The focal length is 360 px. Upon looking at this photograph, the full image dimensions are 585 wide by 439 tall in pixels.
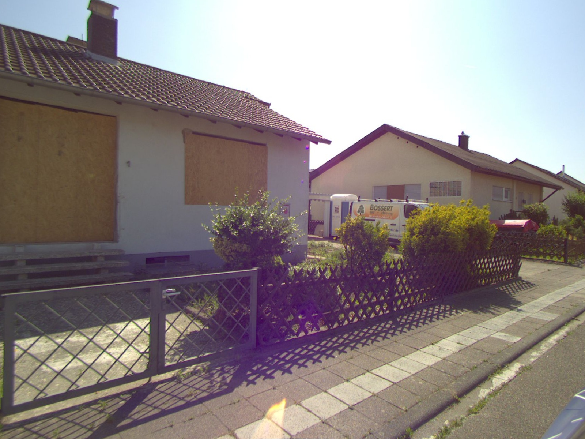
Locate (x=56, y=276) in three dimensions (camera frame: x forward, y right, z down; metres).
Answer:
(6.68, -4.31, 1.00)

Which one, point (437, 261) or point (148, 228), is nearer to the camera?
point (437, 261)

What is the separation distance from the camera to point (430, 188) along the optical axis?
19647mm

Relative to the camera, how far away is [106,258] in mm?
7248

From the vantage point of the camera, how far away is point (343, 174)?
24.4 m

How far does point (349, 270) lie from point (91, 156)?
5.65 meters

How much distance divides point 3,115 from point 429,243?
8192 mm

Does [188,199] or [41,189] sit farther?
[188,199]

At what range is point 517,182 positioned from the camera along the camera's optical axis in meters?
21.6

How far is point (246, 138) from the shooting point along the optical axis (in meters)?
9.31

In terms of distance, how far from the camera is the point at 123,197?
7.41 m

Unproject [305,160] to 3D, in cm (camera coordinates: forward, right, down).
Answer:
(1064, 37, -166)

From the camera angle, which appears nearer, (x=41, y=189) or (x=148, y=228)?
(x=41, y=189)

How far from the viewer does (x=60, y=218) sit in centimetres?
699

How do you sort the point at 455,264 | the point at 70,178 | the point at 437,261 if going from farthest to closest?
1. the point at 70,178
2. the point at 455,264
3. the point at 437,261

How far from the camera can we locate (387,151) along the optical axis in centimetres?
2174

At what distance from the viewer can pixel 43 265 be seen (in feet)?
19.5

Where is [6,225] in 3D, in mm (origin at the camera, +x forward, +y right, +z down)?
(6460, -5054, 102)

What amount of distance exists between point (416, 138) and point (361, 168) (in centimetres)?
441

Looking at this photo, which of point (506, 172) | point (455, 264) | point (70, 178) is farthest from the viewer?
point (506, 172)

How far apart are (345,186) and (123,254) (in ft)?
60.8

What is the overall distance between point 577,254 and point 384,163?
1098 centimetres

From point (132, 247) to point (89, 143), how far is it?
2152 millimetres
